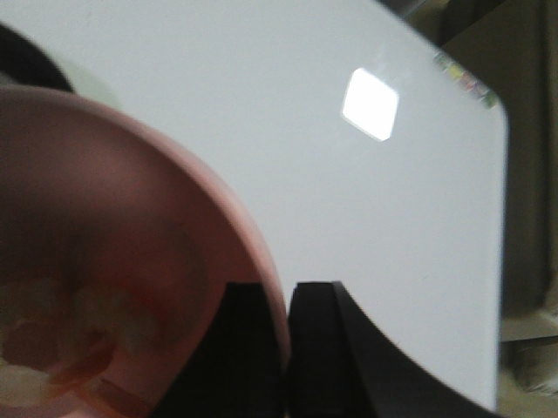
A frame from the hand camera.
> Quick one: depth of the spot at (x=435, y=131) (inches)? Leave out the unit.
23.9
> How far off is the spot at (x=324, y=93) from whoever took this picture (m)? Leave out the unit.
0.519
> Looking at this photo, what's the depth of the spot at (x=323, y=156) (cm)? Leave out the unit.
48.9
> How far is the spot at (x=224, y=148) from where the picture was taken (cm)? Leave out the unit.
42.6
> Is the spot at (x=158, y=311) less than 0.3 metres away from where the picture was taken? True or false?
true
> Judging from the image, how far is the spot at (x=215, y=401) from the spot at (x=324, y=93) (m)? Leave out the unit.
0.479
